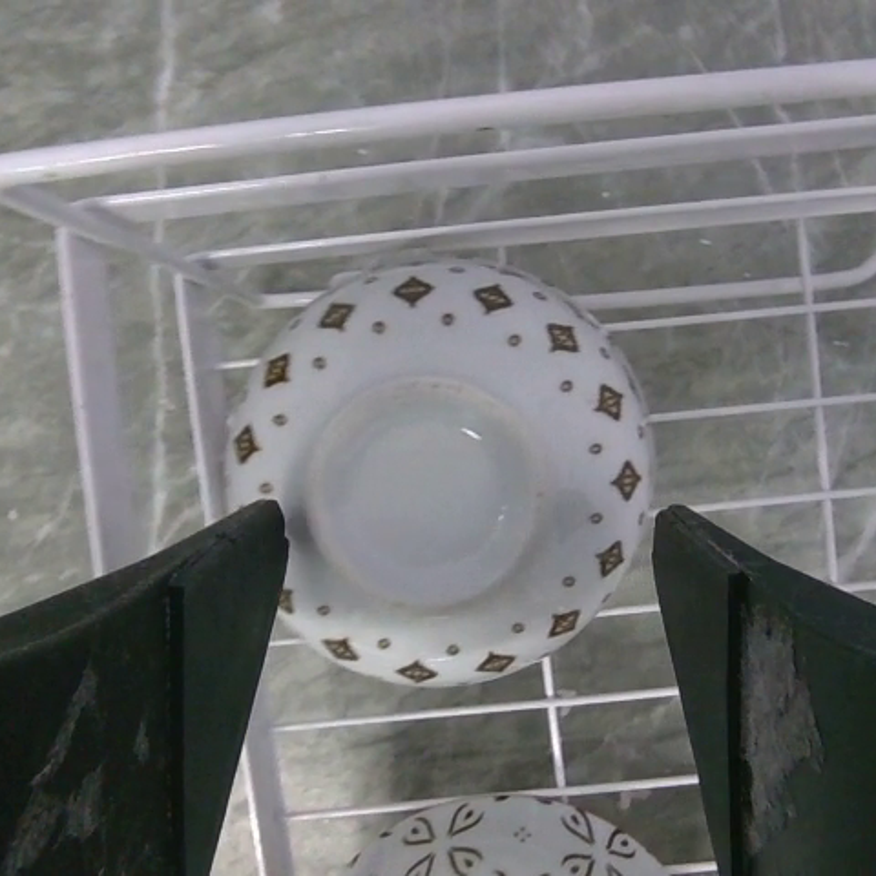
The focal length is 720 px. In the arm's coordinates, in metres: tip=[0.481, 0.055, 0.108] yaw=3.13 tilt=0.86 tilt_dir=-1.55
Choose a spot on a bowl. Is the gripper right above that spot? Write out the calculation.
Bowl: at (438, 424)
Where the gripper would land: (480, 513)
Gap right in the image ≈ -0.009 m
Gap up in the image ≈ 0.018 m
Image right, in the arm's axes = (cos(yaw), sin(yaw)) = (cos(3.13), sin(3.13)) = (-1.000, 0.012)
Image up, in the arm's axes = (-sin(yaw), cos(yaw)) = (-0.012, -1.000)
Move = gap right × image right + gap up × image up = -0.009 × (-1.000, 0.012) + 0.018 × (-0.012, -1.000) = (0.009, -0.018) m
New position = tip + move = (0.481, 0.055) + (0.009, -0.018) = (0.490, 0.037) m
Distance to move = √(0.009² + (-0.018)²) = 0.02012 m
Lined up (within 0.02 m)? 0.02012 ≥ 0.02, so no
